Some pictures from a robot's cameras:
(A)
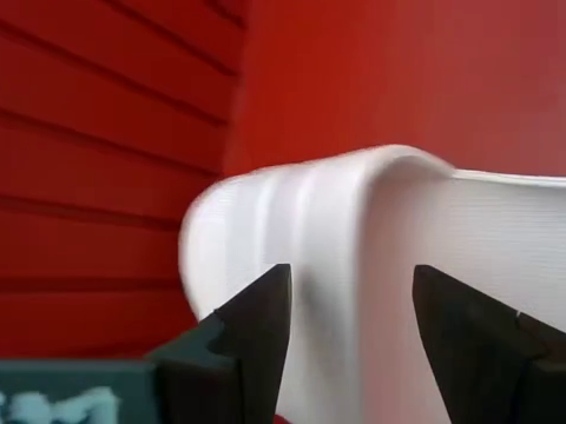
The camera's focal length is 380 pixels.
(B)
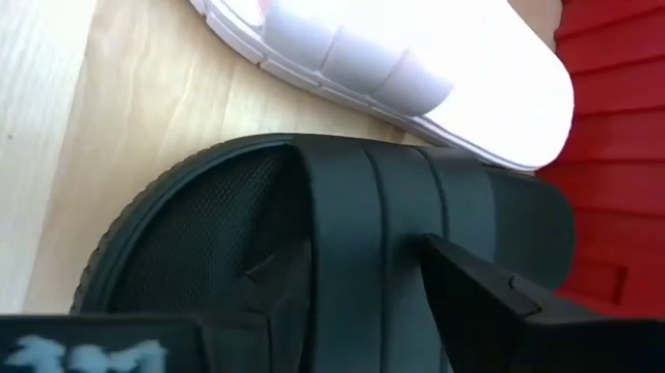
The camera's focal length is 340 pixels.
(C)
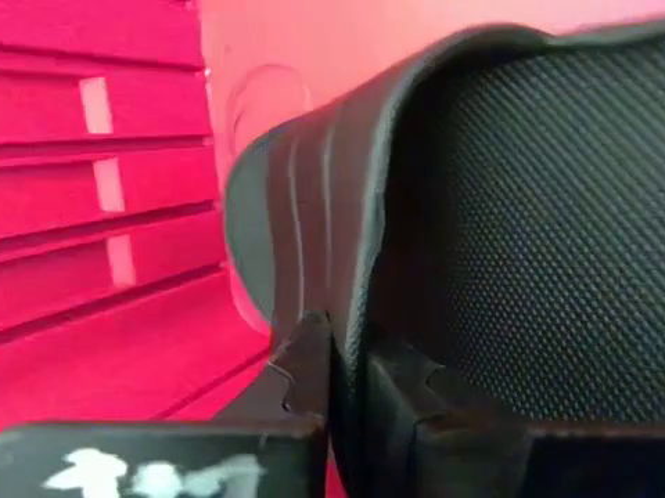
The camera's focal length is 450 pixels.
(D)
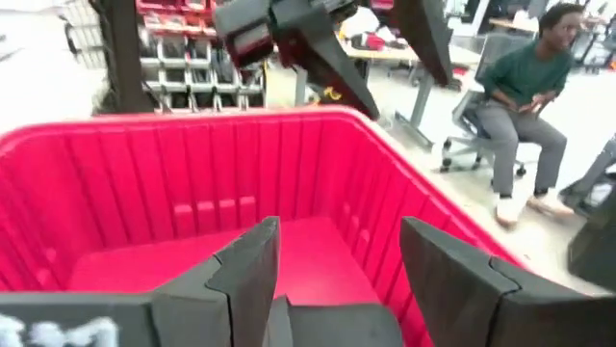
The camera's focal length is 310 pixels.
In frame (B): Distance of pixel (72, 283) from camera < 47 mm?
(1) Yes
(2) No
2
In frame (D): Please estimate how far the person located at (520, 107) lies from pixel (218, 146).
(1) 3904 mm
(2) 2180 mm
2
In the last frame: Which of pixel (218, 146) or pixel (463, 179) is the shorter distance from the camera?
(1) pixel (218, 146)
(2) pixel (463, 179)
1
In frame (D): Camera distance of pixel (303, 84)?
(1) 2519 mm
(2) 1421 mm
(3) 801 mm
1
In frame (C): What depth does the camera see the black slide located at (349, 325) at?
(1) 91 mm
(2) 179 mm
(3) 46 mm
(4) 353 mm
1
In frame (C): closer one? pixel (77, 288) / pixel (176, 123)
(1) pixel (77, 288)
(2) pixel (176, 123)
1
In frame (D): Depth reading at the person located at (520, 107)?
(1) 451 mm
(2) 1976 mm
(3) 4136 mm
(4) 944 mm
2
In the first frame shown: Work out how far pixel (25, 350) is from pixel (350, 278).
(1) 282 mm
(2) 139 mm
2
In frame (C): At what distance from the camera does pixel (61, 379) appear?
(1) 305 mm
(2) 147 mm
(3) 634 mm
2
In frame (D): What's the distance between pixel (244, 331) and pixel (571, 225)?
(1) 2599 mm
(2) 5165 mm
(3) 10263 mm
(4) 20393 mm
1
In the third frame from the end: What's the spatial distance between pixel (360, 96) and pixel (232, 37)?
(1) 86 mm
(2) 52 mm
2
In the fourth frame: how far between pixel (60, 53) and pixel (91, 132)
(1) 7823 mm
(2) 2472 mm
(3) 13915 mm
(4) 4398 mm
4
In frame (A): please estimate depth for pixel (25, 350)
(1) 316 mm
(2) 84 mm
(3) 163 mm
3
